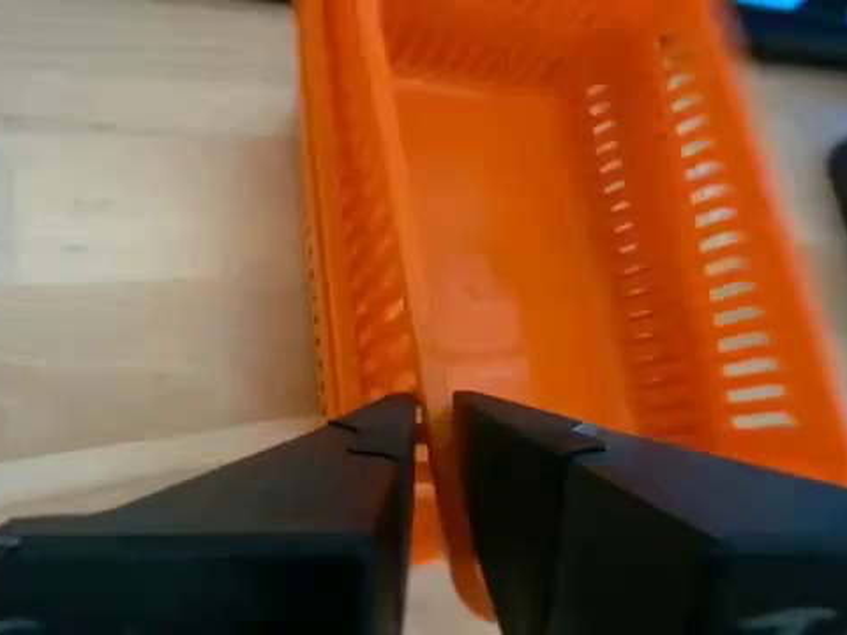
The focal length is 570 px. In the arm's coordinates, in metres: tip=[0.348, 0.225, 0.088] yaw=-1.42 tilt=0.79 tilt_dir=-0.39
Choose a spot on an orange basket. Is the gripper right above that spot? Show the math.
Orange basket: pixel (556, 272)
Going straight down, the gripper lands at: (283, 454)
Error right in the image ≈ 0.079 m
Error up in the image ≈ 0.060 m
Image right, in the arm's axes = (cos(yaw), sin(yaw)) = (cos(-1.42), sin(-1.42)) = (0.150, -0.989)
Image up, in the arm's axes = (-sin(yaw), cos(yaw)) = (0.989, 0.150)
Move = error right × image right + error up × image up = 0.079 × (0.150, -0.989) + 0.060 × (0.989, 0.150) = (0.071, -0.069) m
New position = tip + move = (0.348, 0.225) + (0.071, -0.069) = (0.419, 0.156) m
Distance to move = √(0.071² + (-0.069)²) = 0.099 m
Lined up (within 0.02 m)? 0.099 ≥ 0.02, so no
